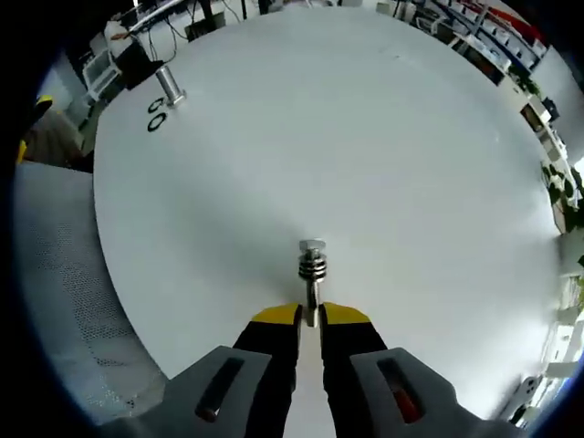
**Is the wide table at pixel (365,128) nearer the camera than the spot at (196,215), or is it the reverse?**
Looks like the spot at (196,215).

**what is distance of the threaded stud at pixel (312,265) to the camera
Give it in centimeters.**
The depth is 11.9 centimeters.

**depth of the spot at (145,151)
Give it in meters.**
Its depth is about 0.169 meters.

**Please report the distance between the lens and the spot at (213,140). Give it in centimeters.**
17.1 centimeters.

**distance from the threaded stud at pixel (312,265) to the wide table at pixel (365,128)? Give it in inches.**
My estimate is 5.9 inches.

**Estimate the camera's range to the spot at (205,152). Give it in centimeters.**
Maybe 16.7 centimeters.

